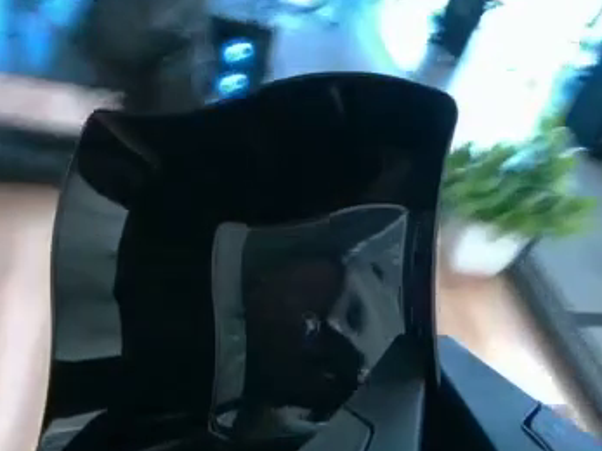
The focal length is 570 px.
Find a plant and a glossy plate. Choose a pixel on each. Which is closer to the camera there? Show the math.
Plant: at (514, 195), depth ≈ 50.3 cm
Glossy plate: at (264, 290), depth ≈ 13.3 cm
Comparison: 13.3 < 50.3
Answer: glossy plate
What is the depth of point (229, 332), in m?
0.14
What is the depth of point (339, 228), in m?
0.13
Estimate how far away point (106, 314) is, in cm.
13.1
